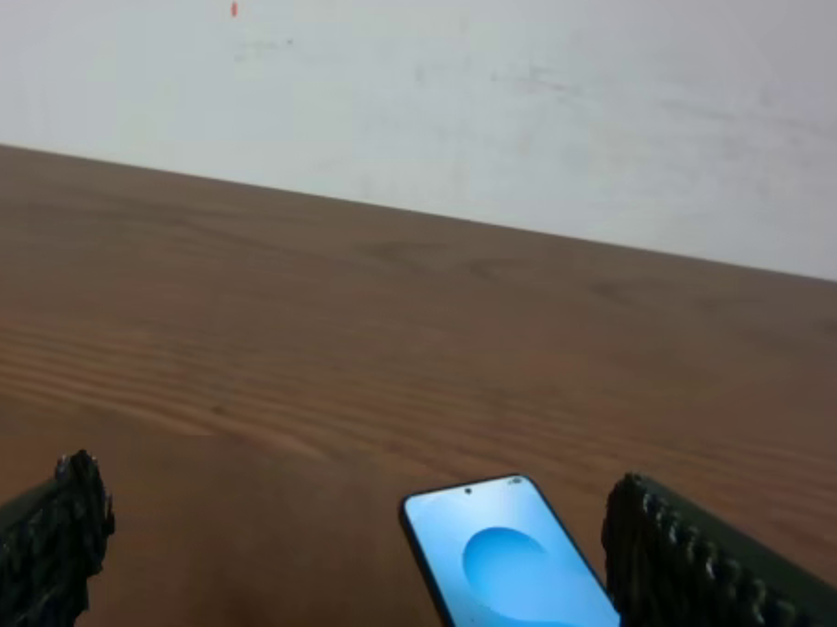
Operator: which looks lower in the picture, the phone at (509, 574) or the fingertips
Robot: the phone at (509, 574)
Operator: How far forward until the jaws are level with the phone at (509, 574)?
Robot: 11.3 cm
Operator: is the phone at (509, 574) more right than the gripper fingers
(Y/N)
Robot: Y
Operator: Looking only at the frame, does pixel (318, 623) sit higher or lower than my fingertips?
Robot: lower
